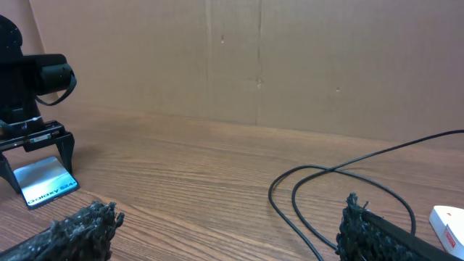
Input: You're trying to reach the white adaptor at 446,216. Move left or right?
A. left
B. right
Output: B
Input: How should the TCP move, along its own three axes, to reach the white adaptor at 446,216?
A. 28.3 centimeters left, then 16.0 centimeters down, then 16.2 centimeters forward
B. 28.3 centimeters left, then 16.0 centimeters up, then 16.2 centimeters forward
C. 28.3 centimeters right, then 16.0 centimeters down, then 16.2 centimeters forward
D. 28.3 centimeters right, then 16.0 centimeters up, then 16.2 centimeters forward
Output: C
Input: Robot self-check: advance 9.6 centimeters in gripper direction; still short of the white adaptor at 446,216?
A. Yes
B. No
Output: A
